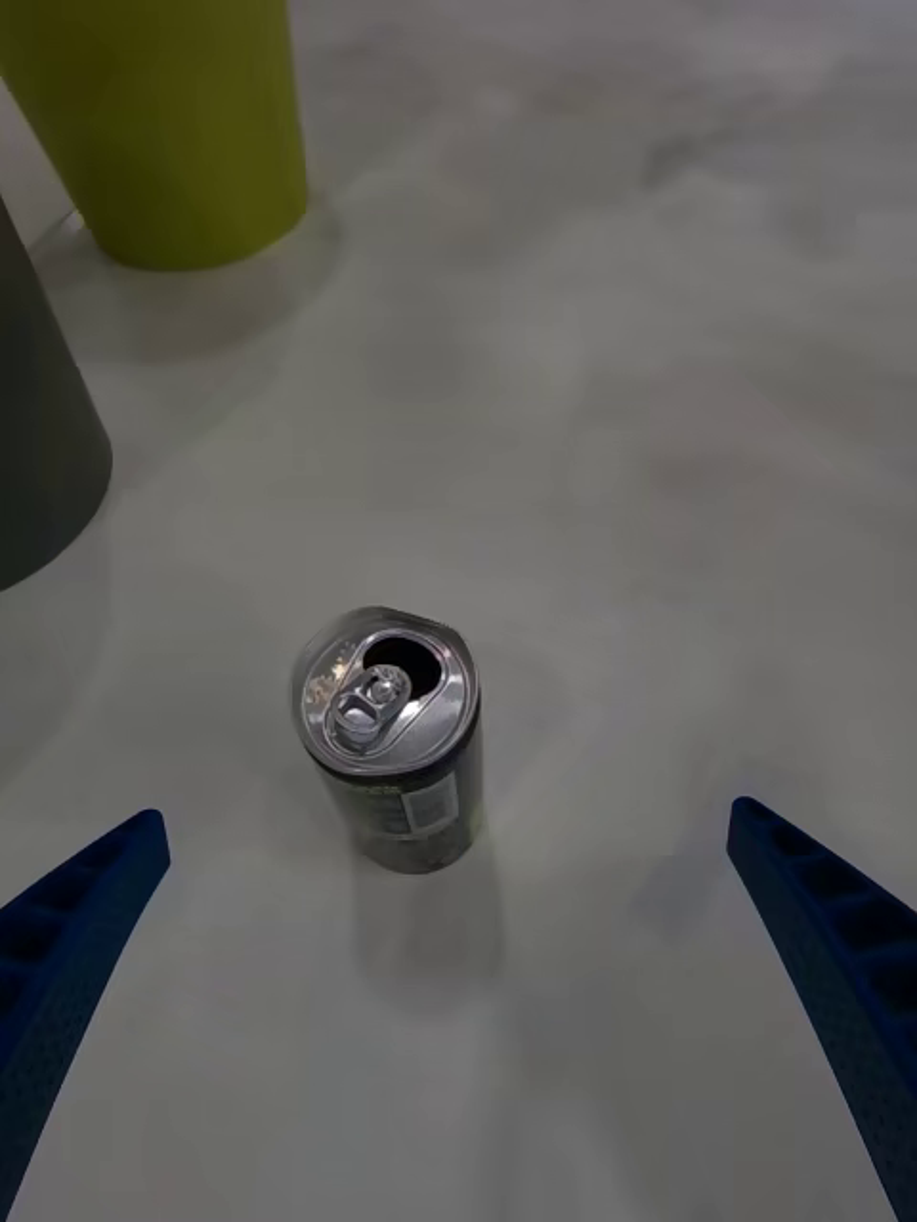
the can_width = 50 millimeters.
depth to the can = 202 millimeters.
